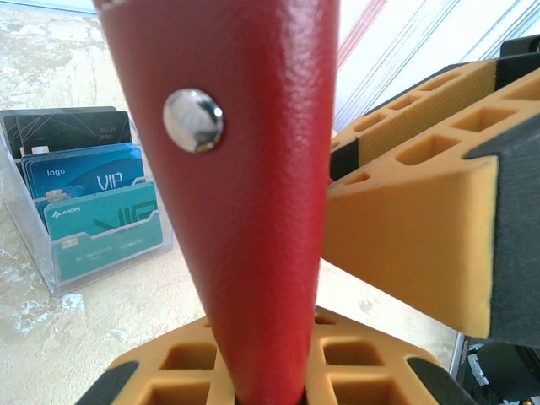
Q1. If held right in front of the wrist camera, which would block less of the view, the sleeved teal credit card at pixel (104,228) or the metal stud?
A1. the metal stud

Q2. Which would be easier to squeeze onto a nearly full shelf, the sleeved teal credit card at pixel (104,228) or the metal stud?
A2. the metal stud

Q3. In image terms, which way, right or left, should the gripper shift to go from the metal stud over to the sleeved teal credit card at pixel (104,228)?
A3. left

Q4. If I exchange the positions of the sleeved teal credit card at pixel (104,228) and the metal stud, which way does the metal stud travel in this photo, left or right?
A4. left

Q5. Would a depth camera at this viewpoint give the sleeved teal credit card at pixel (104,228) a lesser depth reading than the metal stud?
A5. no

